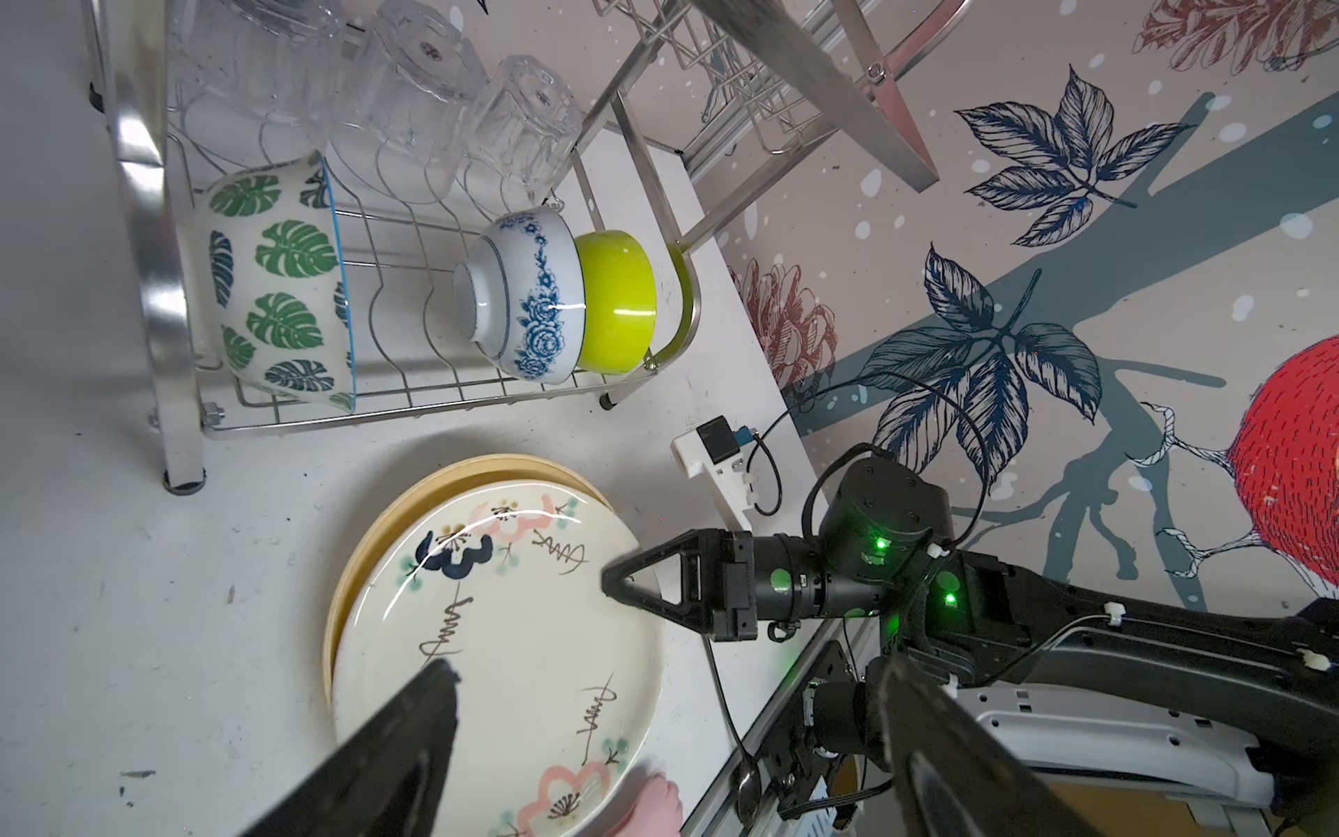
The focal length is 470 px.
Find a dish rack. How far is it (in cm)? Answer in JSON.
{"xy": [397, 356], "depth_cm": 35.5}
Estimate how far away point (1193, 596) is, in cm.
55.2
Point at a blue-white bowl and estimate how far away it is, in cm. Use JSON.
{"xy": [518, 277], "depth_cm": 28.7}
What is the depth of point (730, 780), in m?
0.428
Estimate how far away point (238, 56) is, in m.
0.236
